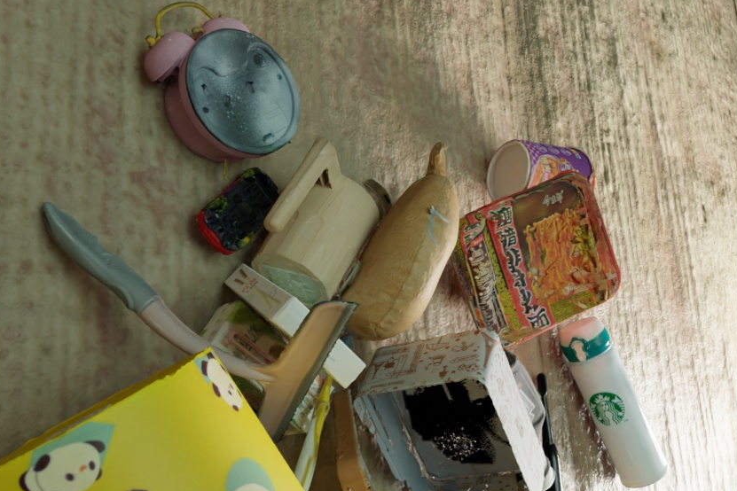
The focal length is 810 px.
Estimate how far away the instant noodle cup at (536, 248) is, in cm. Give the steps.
Opposite edges: (462, 289), (607, 231)
Actual size parallel to the image plane ≈ 17.9 cm
Apparent size = √((607 - 462)² + (289 - 231)²) = 156 px
Distance = focal length · actual size / apparent size = 810 · 17.9 / 156 = 92.9 cm
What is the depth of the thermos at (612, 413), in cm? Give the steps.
Opposite edges: (574, 321), (648, 485)
Actual size parallel to the image plane ≈ 23.1 cm
Apparent size = √((648 - 574)² + (485 - 321)²) = 180 px
Distance = focal length · actual size / apparent size = 810 · 23.1 / 180 = 104.0 cm
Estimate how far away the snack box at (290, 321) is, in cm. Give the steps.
Opposite edges: (235, 269), (358, 377)
Actual size parallel to the image plane ≈ 13.5 cm
Apparent size = √((358 - 235)² + (377 - 269)²) = 164 px
Distance = focal length · actual size / apparent size = 810 · 13.5 / 164 = 66.7 cm
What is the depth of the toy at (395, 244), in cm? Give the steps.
Opposite edges: (446, 145), (354, 334)
Actual size parallel to the image plane ≈ 20.3 cm
Apparent size = √((446 - 354)² + (334 - 145)²) = 210 px
Distance = focal length · actual size / apparent size = 810 · 20.3 / 210 = 78.3 cm
